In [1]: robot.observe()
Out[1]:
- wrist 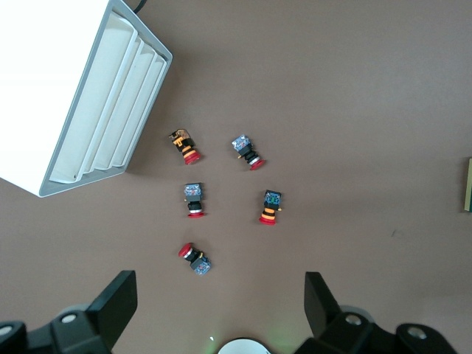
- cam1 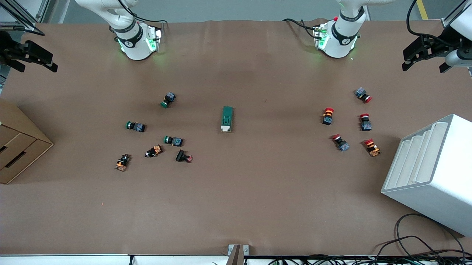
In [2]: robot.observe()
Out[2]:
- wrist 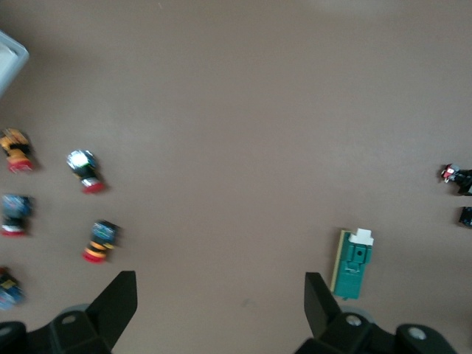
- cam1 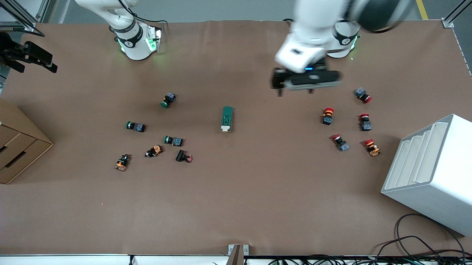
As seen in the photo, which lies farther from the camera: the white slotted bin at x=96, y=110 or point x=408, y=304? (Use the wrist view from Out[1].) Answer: Farther: point x=408, y=304
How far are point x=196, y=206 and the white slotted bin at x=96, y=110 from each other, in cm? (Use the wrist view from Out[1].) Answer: I get 29.7 cm.
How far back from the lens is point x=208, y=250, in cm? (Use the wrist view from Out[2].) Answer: The camera is 55.6 cm from point x=208, y=250.
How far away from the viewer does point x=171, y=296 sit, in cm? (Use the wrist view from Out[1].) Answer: Approximately 71.9 cm.
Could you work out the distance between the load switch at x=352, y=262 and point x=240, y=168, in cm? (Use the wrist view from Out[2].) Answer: Close to 26.8 cm.
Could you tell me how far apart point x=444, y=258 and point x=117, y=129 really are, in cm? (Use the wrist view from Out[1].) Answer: About 79.5 cm.
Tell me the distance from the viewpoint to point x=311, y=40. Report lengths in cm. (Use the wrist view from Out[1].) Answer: About 61.6 cm from the camera.
